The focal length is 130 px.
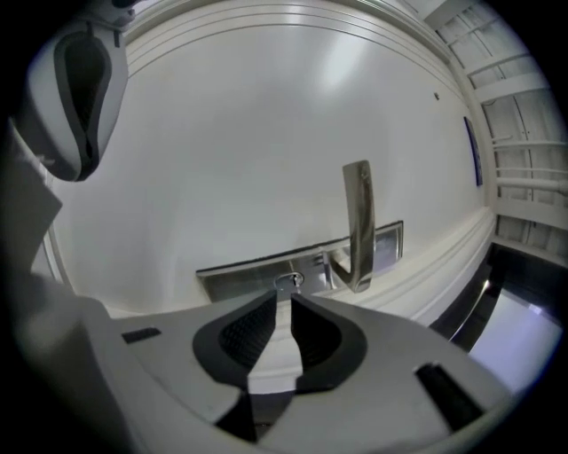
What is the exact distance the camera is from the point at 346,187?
108mm

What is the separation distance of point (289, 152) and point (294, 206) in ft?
0.217

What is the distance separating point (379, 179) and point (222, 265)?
253 millimetres

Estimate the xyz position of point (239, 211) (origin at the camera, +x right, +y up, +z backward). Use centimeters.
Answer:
(-5.4, 1.6, -15.6)

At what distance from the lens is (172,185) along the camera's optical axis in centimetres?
14.0

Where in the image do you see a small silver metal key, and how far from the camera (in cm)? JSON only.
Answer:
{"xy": [286, 283], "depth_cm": 16.5}

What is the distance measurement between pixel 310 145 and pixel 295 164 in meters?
0.031

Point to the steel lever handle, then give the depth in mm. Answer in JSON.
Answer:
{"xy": [357, 221], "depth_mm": 107}

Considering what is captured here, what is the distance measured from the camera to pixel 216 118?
132 millimetres

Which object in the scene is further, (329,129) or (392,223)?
(392,223)

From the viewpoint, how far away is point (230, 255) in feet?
0.542

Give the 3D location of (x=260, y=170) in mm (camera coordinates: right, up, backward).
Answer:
(-28, 64, -150)

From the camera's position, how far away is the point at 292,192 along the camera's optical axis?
0.520 ft

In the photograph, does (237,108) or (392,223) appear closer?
(237,108)

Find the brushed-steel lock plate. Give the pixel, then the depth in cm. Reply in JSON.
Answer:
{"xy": [239, 268], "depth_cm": 16.2}

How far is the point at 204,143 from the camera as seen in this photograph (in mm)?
136

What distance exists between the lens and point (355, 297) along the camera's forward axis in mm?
169

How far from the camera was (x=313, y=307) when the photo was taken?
7.6 centimetres

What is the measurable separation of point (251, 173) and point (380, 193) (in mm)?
181
